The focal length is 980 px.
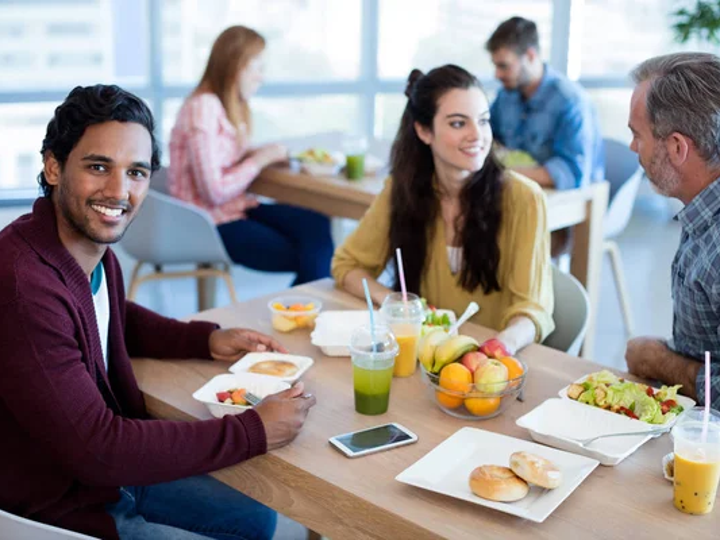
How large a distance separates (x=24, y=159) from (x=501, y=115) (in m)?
2.66

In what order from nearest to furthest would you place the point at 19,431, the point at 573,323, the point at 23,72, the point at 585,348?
the point at 19,431, the point at 573,323, the point at 585,348, the point at 23,72

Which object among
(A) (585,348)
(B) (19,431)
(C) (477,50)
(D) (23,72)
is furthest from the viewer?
(C) (477,50)

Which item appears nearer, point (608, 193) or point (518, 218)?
point (518, 218)

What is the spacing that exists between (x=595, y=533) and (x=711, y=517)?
0.58ft

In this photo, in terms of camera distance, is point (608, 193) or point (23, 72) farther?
point (23, 72)

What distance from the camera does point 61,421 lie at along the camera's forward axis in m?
1.49

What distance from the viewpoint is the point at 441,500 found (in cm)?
144

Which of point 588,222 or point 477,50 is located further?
point 477,50

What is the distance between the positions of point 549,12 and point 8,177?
10.6ft

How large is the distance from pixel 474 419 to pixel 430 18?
4397 mm

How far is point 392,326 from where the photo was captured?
1.93 metres

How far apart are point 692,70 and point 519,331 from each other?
0.62m

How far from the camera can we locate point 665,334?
4.12 meters

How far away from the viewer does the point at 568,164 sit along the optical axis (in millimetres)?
3572

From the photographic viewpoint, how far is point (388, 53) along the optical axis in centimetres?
568

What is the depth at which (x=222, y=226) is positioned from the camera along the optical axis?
3.76 metres

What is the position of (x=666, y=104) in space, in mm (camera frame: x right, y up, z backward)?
(560, 302, -1799)

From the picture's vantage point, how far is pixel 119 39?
5115 millimetres

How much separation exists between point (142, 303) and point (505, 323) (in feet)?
8.56

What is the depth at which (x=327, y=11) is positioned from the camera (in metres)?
5.51

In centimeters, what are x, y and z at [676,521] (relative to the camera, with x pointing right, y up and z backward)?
(44, -35, -138)

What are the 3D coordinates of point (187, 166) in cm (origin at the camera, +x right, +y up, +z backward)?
(-65, 39, -369)
